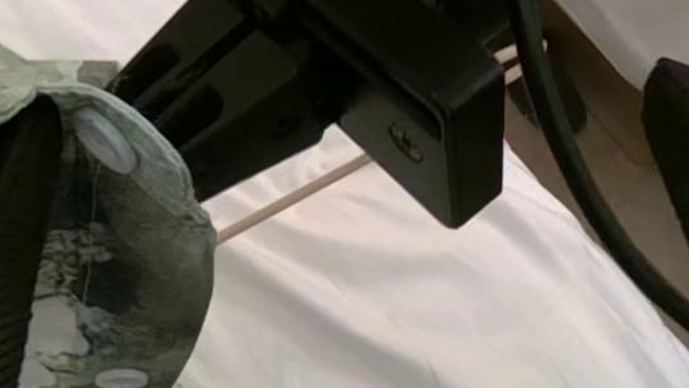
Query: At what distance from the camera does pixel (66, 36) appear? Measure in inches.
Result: 18.2 inches
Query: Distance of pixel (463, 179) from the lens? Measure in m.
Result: 0.187 metres
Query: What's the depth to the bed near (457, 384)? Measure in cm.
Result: 47.2 centimetres
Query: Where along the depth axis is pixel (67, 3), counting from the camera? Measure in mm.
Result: 470 millimetres
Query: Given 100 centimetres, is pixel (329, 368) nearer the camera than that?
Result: yes
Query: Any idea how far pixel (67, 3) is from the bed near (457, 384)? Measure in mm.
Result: 309 millimetres
